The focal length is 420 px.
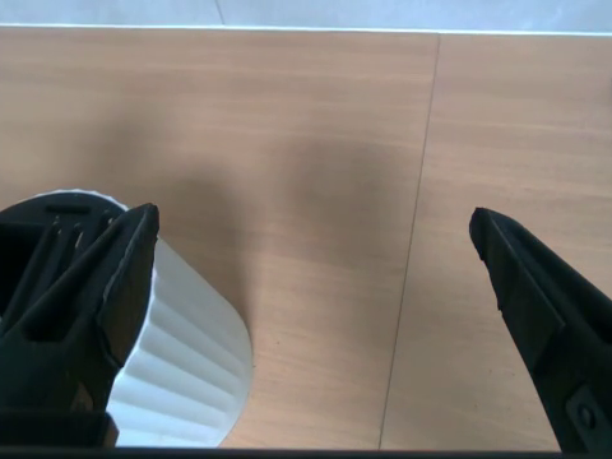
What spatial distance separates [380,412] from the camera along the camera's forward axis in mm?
363

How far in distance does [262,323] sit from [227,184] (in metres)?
0.186

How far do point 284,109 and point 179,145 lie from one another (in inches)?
5.99

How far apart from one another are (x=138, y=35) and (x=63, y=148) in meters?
0.223

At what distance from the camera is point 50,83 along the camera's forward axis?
0.680m

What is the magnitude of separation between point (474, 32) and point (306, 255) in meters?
0.363

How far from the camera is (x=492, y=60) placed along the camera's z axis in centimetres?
52.2

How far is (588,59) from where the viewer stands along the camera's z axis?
503 millimetres

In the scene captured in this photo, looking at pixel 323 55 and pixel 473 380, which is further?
pixel 323 55

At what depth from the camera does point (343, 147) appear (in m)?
0.517

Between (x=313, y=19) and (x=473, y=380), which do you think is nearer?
(x=473, y=380)

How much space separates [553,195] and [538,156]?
0.052 metres

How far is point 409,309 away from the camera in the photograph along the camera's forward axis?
1.332 feet

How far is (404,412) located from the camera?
0.360 m

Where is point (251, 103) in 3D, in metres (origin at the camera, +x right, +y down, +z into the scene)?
(-0.076, -0.173, 0.574)

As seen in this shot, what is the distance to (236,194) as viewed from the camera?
1.654 ft

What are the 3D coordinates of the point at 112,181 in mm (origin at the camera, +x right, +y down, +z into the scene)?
(-259, -64, 547)

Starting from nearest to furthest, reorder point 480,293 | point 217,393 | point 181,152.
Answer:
point 217,393, point 480,293, point 181,152

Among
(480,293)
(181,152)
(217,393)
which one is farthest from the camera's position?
(181,152)

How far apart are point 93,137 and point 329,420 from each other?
1.670 feet

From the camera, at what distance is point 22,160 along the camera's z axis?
0.600m

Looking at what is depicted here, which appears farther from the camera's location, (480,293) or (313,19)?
(313,19)

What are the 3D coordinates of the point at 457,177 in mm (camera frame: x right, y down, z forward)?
(169, -58, 477)
